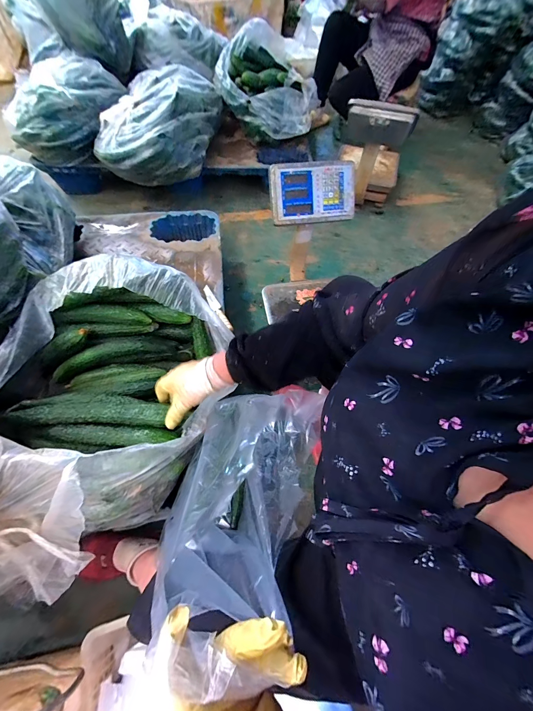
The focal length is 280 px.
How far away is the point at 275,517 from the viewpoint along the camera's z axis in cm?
38.5

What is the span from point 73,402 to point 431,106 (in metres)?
2.880

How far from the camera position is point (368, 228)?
1.342 meters

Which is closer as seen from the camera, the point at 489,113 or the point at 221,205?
the point at 221,205

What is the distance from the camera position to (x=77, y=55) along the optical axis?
1094 millimetres

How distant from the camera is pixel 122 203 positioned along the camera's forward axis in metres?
1.357

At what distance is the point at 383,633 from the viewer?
7.41 inches

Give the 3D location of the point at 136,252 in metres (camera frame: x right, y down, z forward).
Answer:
(-0.439, -0.347, 0.943)

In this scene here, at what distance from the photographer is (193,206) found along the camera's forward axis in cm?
139.2

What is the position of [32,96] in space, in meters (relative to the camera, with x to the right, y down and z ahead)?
(-0.832, -0.920, 0.992)

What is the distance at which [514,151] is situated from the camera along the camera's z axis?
155.4 cm

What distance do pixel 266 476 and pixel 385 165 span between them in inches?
65.26

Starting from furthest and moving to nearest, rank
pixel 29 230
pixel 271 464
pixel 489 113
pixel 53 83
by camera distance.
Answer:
pixel 489 113 → pixel 53 83 → pixel 29 230 → pixel 271 464

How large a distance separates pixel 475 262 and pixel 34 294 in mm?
757

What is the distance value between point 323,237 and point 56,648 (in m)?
1.533

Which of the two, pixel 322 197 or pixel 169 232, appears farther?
pixel 169 232

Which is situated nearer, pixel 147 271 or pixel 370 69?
pixel 147 271

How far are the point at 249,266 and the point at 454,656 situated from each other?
1.145 m

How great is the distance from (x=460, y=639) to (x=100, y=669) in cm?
65.9

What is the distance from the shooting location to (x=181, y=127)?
41.95 inches

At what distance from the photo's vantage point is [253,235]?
4.018ft

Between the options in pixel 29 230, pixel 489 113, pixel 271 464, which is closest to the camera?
pixel 271 464

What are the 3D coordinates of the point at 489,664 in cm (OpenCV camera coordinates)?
(11.6, 16.1, 14.5)
